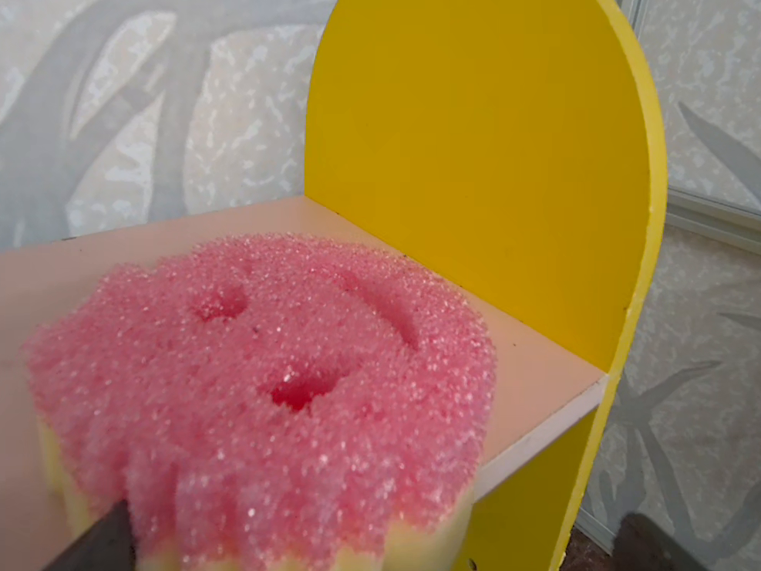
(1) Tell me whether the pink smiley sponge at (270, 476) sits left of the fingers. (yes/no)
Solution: yes
